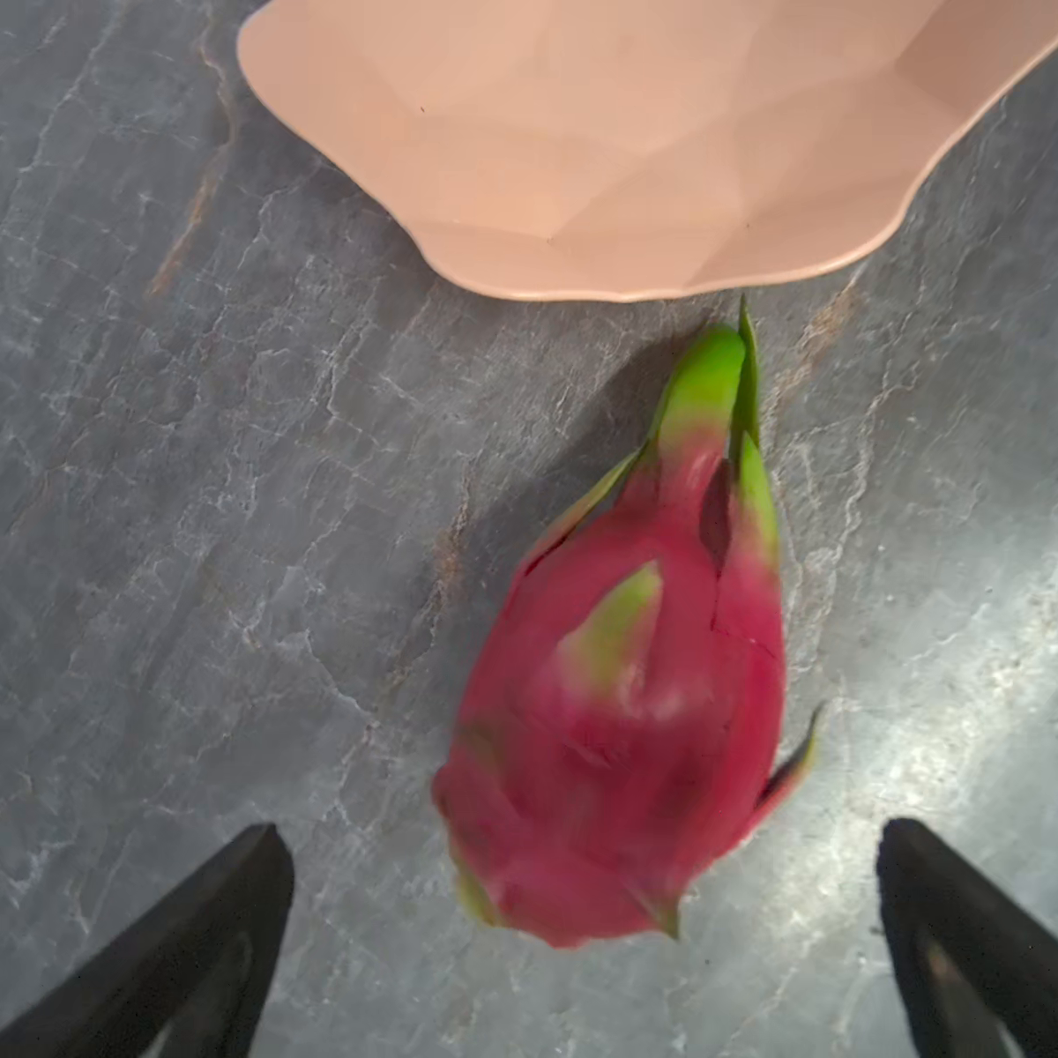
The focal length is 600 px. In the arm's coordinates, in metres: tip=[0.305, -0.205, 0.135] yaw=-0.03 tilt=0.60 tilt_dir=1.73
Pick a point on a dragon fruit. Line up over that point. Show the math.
Dragon fruit: at (599, 784)
Where the gripper would land: (587, 786)
Error right in the picture ≈ 0.003 m
Error up in the picture ≈ 0.001 m
Picture right, in the arm's axes = (cos(yaw), sin(yaw)) = (cos(-0.03), sin(-0.03)) = (1.000, -0.030)
Picture up, in the arm's axes = (-sin(yaw), cos(yaw)) = (0.030, 1.000)
Move = error right · picture right + error up · picture up = 0.003 · (1.000, -0.030) + 0.001 · (0.030, 1.000) = (0.003, 0.001) m
New position = tip + move = (0.305, -0.205) + (0.003, 0.001) = (0.308, -0.204) m
Length of the move = √(0.003² + 0.001²) = 0.003 m
Lined up already (within 0.02 m)? 0.003 < 0.02, so yes
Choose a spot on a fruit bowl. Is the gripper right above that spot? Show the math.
Fruit bowl: at (593, 148)
Where the gripper would land: (587, 786)
Error right in the picture ≈ -0.002 m
Error up in the picture ≈ 0.198 m
Picture right, in the arm's axes = (cos(yaw), sin(yaw)) = (cos(-0.03), sin(-0.03)) = (1.000, -0.030)
Picture up, in the arm's axes = (-sin(yaw), cos(yaw)) = (0.030, 1.000)
Move = error right · picture right + error up · picture up = -0.002 · (1.000, -0.030) + 0.198 · (0.030, 1.000) = (0.004, 0.198) m
New position = tip + move = (0.305, -0.205) + (0.004, 0.198) = (0.309, -0.007) m
Length of the move = √(0.004² + 0.198²) = 0.198 m
Lined up (within 0.02 m)? 0.198 ≥ 0.02, so no
